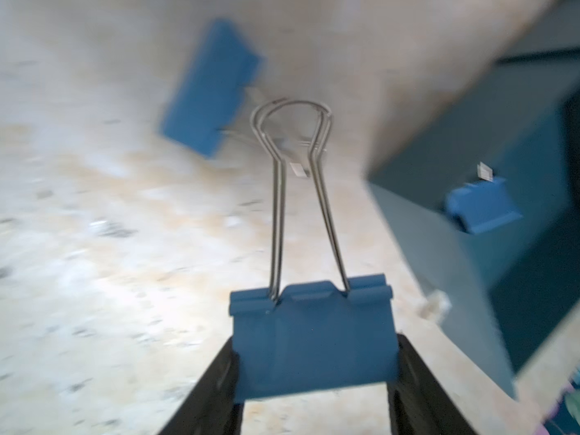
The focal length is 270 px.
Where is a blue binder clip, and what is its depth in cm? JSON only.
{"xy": [313, 336], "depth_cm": 8.2}
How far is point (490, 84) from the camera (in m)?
0.18
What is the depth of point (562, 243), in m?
0.27
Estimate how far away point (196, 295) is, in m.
0.15
